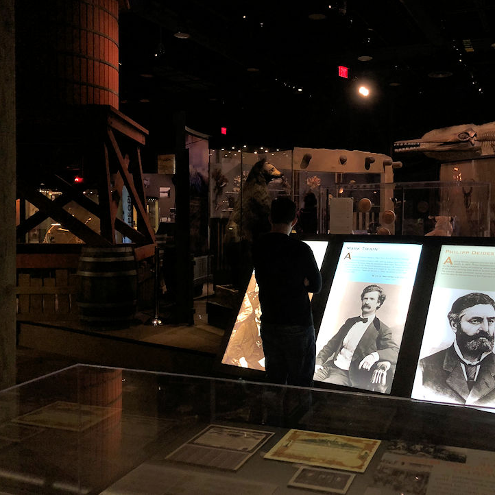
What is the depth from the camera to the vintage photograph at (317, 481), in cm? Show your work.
Opposite edges: (292, 475), (351, 485)
Physical span across the view ≈ 12.6 cm
Span in pixels = √((351 - 292)² + (485 - 475)²) = 60 px
Focal length ≈ 530 px
Distance = focal length · physical span / span in pixels = 530 · 12.6 / 60 = 111.3 cm
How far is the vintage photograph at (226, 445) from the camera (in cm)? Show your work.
Opposite edges: (166, 459), (274, 433)
Physical span across the view ≈ 27.4 cm
Span in pixels = √((274 - 166)² + (459 - 433)²) = 111 px
Distance = focal length · physical span / span in pixels = 530 · 27.4 / 111 = 130.8 cm
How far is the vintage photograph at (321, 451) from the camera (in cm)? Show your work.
Opposite edges: (274, 444), (373, 457)
Physical span across the view ≈ 23.8 cm
Span in pixels = √((373 - 274)² + (457 - 444)²) = 100 px
Distance = focal length · physical span / span in pixels = 530 · 23.8 / 100 = 126.1 cm
